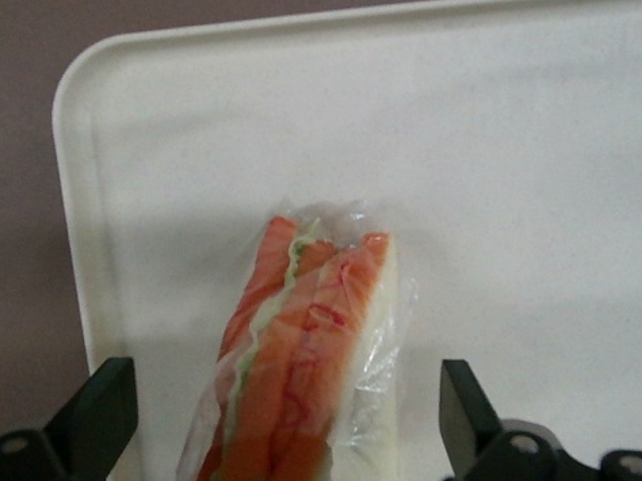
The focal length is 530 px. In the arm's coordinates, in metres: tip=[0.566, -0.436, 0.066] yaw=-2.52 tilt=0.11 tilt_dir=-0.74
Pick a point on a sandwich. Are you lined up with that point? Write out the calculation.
Sandwich: at (301, 369)
Spot straight below the gripper: (292, 369)
Error right in the image ≈ 0.004 m
Error up in the image ≈ 0.004 m
Image right, in the arm's axes = (cos(yaw), sin(yaw)) = (cos(-2.52), sin(-2.52)) = (-0.813, -0.582)
Image up, in the arm's axes = (-sin(yaw), cos(yaw)) = (0.582, -0.813)
Move = error right · image right + error up · image up = 0.004 · (-0.813, -0.582) + 0.004 · (0.582, -0.813) = (-0.001, -0.006) m
New position = tip + move = (0.566, -0.436) + (-0.001, -0.006) = (0.565, -0.442) m
Distance to move = √((-0.001)² + (-0.006)²) = 0.006 m
Lined up (within 0.02 m)? 0.006 < 0.02, so yes
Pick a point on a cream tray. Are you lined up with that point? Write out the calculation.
Cream tray: at (572, 140)
Spot straight below the gripper: (292, 369)
Error right in the image ≈ 0.113 m
Error up in the image ≈ 0.073 m
Image right, in the arm's axes = (cos(yaw), sin(yaw)) = (cos(-2.52), sin(-2.52)) = (-0.813, -0.582)
Image up, in the arm's axes = (-sin(yaw), cos(yaw)) = (0.582, -0.813)
Move = error right · image right + error up · image up = 0.113 · (-0.813, -0.582) + 0.073 · (0.582, -0.813) = (-0.049, -0.125) m
New position = tip + move = (0.566, -0.436) + (-0.049, -0.125) = (0.517, -0.561) m
Distance to move = √((-0.049)² + (-0.125)²) = 0.134 m
Lined up (within 0.02 m)? 0.134 ≥ 0.02, so no
